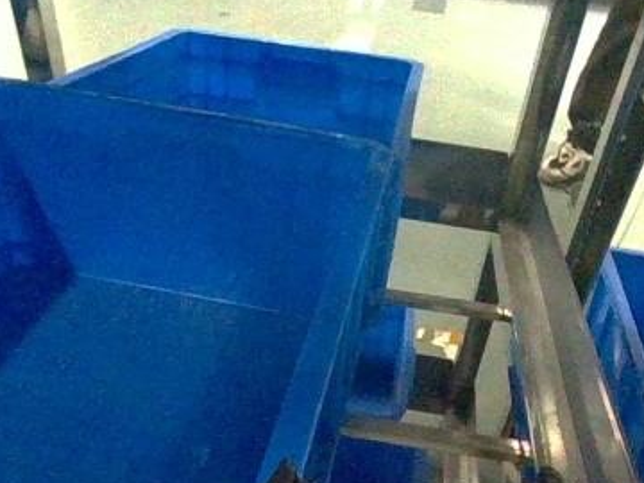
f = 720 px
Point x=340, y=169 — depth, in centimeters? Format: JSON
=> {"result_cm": 53.0}
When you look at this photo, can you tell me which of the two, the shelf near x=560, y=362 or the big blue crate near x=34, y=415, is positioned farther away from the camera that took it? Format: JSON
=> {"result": "shelf"}
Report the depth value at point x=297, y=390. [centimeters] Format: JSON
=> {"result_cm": 29.4}
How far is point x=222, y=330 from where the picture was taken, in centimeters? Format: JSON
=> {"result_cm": 57.7}
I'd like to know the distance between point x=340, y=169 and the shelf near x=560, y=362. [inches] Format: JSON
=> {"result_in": 11.0}
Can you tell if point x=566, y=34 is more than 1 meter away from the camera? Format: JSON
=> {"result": false}
